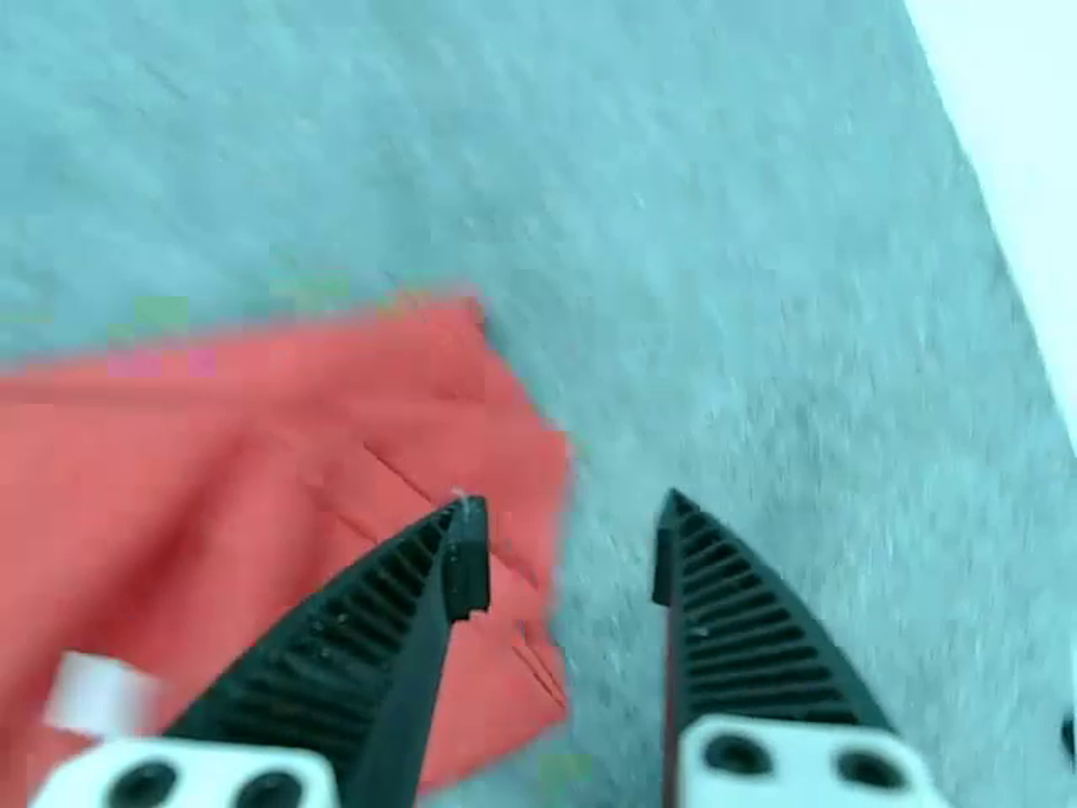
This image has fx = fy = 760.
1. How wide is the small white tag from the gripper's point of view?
Just about 0.025 m.
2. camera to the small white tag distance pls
Roughly 0.199 m.
